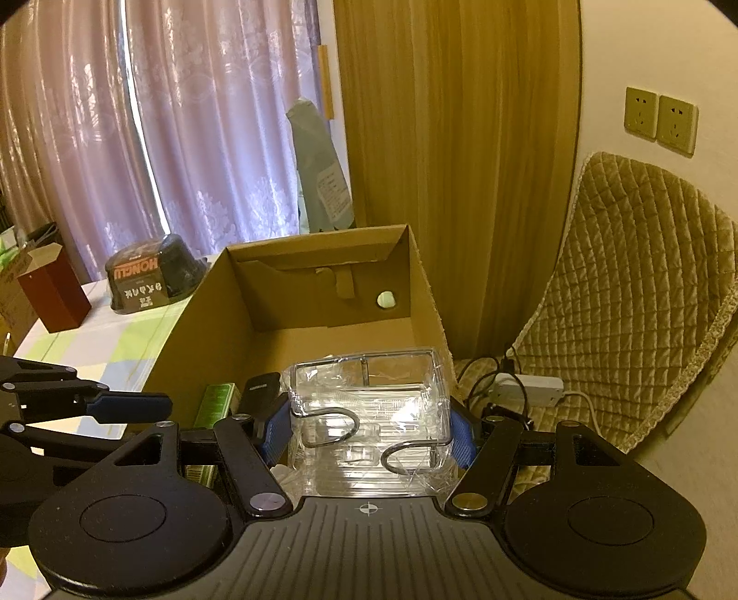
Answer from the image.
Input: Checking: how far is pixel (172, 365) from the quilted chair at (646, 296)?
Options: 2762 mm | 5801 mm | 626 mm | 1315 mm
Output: 626 mm
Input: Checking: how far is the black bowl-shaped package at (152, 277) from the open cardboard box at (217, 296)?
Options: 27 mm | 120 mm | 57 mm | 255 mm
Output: 255 mm
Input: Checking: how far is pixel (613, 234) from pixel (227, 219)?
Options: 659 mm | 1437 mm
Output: 1437 mm
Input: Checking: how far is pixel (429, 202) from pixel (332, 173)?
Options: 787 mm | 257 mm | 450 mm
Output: 257 mm
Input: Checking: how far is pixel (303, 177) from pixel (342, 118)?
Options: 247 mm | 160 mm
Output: 247 mm
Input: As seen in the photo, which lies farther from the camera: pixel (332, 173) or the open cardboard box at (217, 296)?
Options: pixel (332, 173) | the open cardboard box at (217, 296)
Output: pixel (332, 173)
